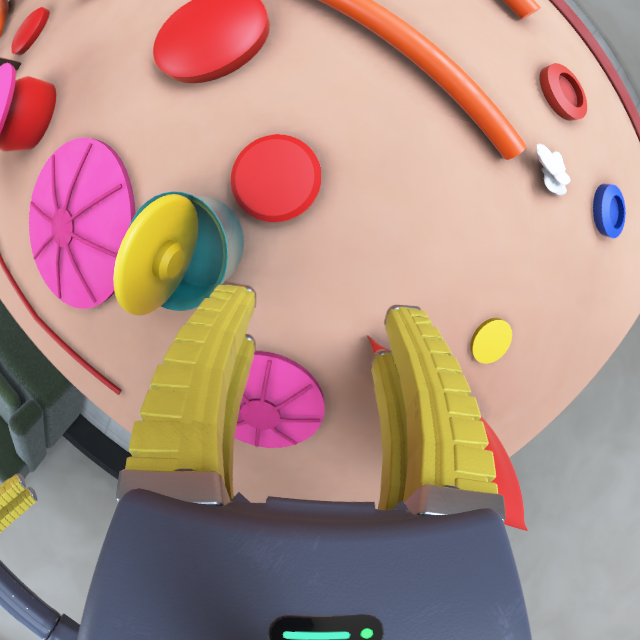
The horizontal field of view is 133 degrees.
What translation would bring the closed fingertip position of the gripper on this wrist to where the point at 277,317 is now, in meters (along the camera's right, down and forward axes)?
(-0.051, -0.011, 0.189)

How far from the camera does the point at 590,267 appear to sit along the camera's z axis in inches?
11.64

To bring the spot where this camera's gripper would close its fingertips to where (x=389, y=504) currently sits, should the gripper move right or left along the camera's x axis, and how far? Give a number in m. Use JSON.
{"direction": "right", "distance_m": 0.025}

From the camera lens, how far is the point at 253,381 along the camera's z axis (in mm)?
351

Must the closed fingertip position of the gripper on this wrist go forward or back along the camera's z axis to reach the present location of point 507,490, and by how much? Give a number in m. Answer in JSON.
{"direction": "forward", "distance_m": 0.061}

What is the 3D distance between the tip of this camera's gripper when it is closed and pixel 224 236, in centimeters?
14.1

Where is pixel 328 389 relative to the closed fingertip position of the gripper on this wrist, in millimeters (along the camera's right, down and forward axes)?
(13, 89, 231)

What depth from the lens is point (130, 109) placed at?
8.71 inches

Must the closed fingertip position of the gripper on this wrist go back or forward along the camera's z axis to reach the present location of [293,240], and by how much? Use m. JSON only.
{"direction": "forward", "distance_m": 0.152}

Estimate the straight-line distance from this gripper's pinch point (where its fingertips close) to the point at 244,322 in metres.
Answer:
0.044

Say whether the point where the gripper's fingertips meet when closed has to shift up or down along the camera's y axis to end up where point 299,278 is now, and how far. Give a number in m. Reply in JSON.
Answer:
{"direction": "up", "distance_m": 0.056}

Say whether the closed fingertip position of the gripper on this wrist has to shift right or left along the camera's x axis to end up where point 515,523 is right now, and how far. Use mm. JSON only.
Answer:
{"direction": "right", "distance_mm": 235}

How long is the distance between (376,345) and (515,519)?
28.9 centimetres

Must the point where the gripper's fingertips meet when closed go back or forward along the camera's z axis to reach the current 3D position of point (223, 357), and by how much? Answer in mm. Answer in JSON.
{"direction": "back", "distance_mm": 58}

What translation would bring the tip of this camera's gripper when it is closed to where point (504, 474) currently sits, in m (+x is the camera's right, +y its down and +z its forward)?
(0.197, 0.157, 0.069)

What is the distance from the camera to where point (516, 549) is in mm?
1000

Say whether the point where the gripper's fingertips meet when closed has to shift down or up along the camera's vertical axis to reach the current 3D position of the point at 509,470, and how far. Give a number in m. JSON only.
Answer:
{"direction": "down", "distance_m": 0.170}

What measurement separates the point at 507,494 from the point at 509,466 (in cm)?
5.1

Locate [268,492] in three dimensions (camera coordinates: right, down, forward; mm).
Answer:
(-107, 359, 492)
